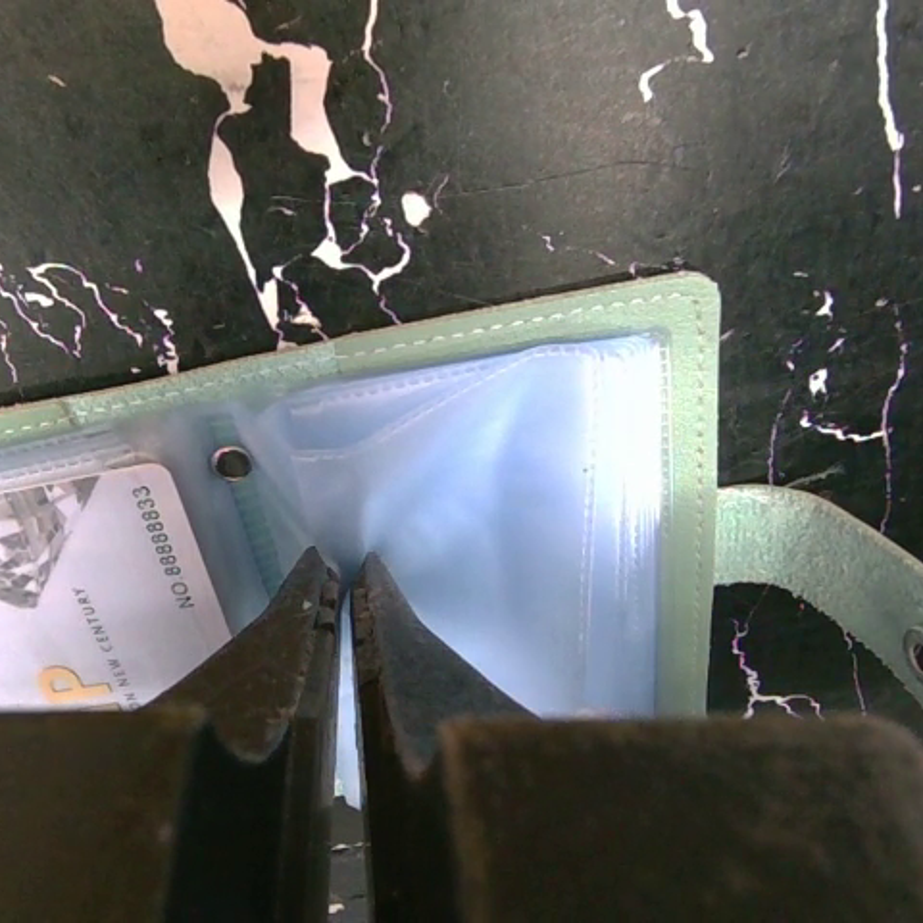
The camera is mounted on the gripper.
The left/right displacement of the card holder at pixel (693, 481) relative to the tool tip is 5.9 centimetres right.
The left-right offset of the snap strap at pixel (866, 597) with respect to the end effector is 8.6 centimetres right.
The forward distance from the fingertips along the approach axis to the card holder at pixel (693, 481) is 0.6 centimetres.
